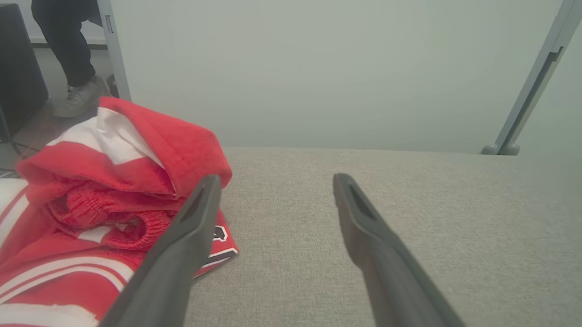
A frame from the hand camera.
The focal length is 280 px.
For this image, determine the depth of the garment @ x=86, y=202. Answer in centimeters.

17.8 centimeters

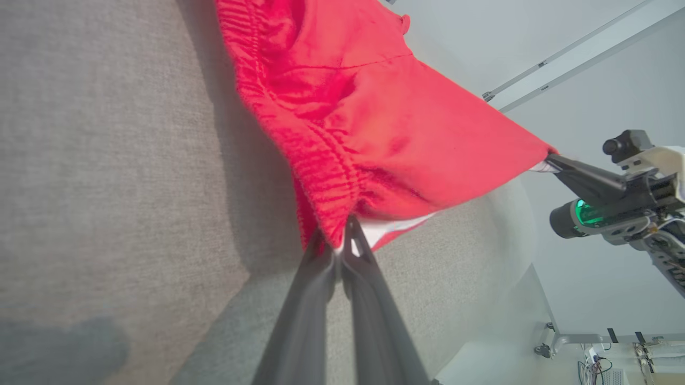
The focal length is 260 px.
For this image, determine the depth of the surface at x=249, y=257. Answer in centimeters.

12.3 centimeters

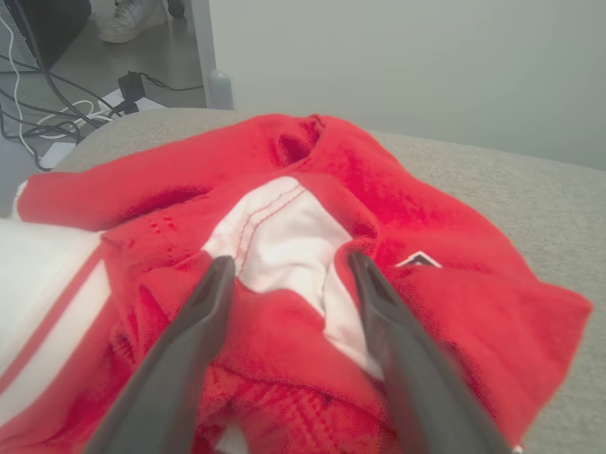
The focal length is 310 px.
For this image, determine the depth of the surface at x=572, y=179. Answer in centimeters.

26.3 centimeters

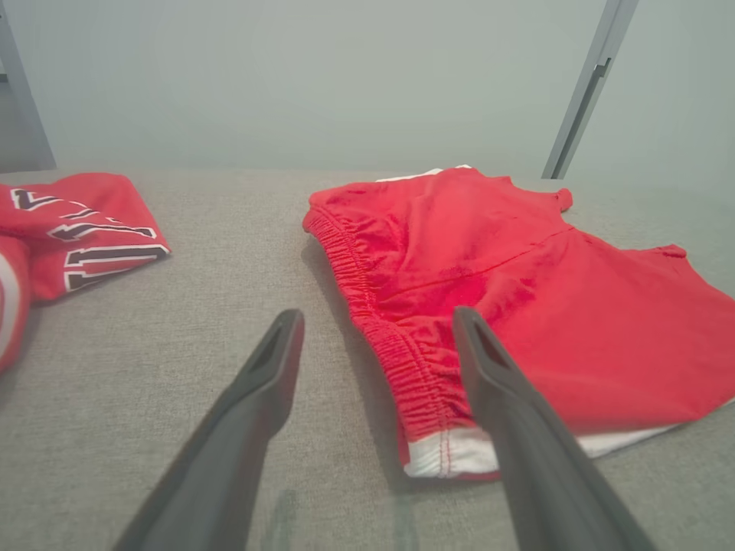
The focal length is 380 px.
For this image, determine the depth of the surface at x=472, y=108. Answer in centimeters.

68.6 centimeters

